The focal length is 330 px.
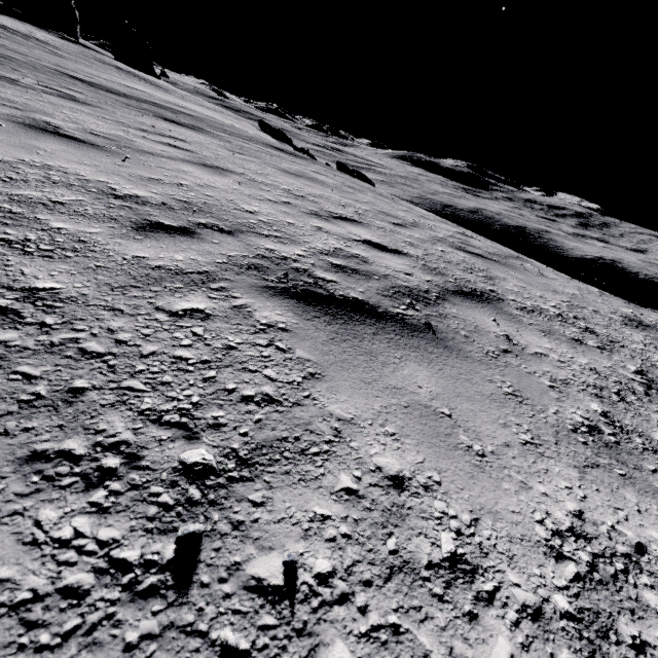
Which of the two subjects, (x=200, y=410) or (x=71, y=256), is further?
(x=71, y=256)

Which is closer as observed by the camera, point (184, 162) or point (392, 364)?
point (392, 364)

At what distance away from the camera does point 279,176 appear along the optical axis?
6.12 metres

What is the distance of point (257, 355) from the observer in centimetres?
143

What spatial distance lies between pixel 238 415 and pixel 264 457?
182 mm

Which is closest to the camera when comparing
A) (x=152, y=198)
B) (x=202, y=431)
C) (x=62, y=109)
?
(x=202, y=431)

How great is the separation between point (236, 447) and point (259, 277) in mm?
1311

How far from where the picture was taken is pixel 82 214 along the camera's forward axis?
2.12 meters

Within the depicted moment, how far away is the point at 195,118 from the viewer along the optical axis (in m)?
11.9

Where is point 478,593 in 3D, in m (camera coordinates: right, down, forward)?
(0.39, 0.70, 0.87)

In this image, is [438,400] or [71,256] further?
[71,256]

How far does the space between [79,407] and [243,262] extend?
4.72 feet

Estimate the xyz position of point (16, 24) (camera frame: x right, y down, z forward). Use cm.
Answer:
(-2555, -2496, 2694)

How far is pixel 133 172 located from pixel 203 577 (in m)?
3.78

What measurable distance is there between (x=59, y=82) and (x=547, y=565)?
1258cm

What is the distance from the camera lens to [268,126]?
84.1ft

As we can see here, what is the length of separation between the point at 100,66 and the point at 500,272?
101 ft

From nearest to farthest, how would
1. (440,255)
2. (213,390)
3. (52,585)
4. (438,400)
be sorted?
(52,585) → (213,390) → (438,400) → (440,255)

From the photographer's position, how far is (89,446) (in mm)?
889

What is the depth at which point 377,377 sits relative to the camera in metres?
1.56

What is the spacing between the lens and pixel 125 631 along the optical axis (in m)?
0.62

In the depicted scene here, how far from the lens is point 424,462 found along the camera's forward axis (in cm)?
120

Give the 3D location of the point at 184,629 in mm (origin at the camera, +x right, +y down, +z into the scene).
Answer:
(-283, 590, 645)
